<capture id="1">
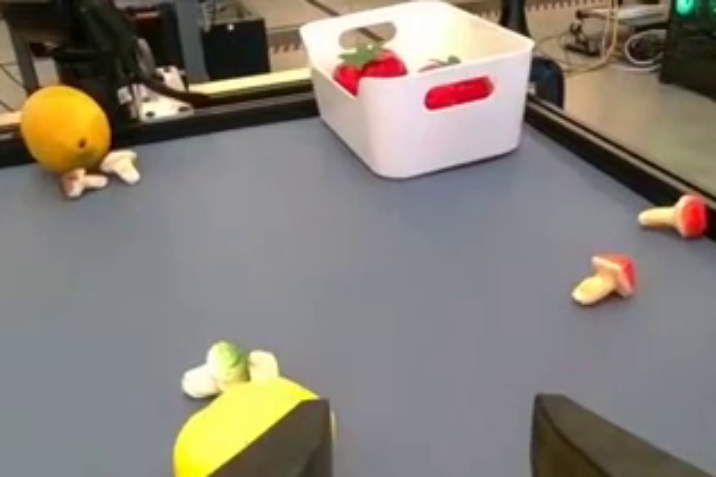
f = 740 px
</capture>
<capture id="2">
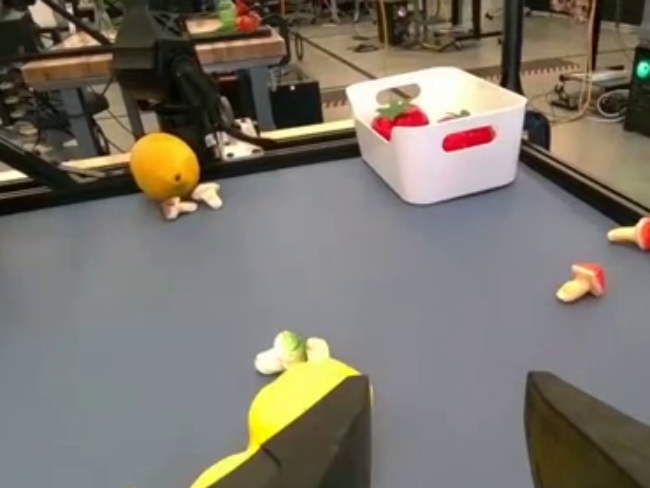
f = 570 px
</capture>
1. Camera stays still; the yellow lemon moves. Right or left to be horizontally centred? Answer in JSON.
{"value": "right"}
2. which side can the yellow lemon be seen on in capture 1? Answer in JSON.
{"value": "left"}
